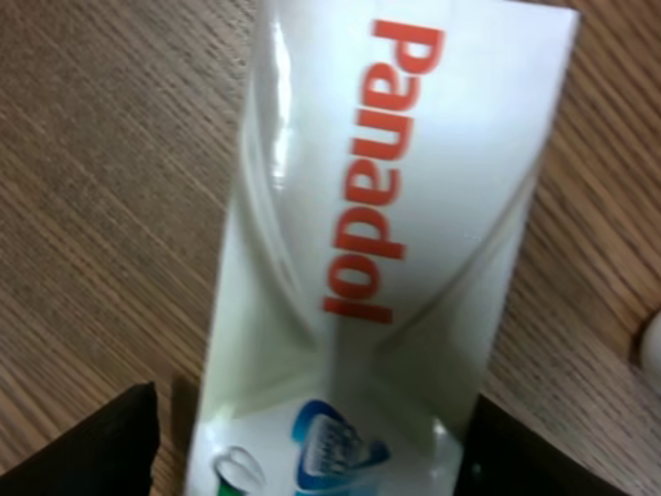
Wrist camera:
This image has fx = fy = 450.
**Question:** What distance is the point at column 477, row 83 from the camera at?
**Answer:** Roughly 6.8 centimetres from the viewpoint.

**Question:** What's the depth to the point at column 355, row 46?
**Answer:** The camera is 6.6 centimetres from the point at column 355, row 46.

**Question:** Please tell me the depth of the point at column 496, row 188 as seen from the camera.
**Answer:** About 7.1 centimetres.

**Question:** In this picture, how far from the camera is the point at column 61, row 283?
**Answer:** Somewhere near 10.5 centimetres.

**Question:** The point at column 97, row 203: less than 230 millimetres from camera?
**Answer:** yes

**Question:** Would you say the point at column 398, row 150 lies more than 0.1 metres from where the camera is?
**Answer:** no

